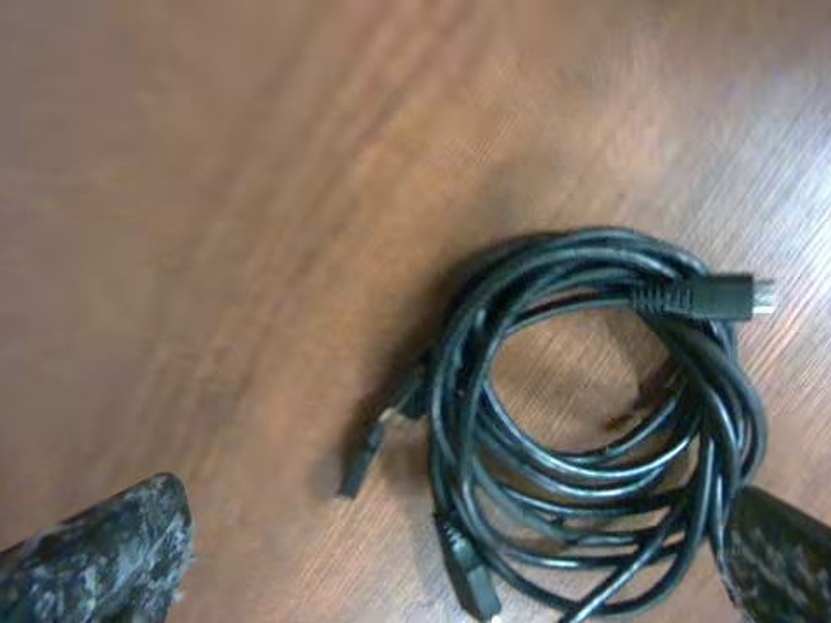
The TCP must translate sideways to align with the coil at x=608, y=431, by 6 centimetres to the right.
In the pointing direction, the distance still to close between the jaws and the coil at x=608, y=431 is 11 centimetres.
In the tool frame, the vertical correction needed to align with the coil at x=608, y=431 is 7 centimetres down.
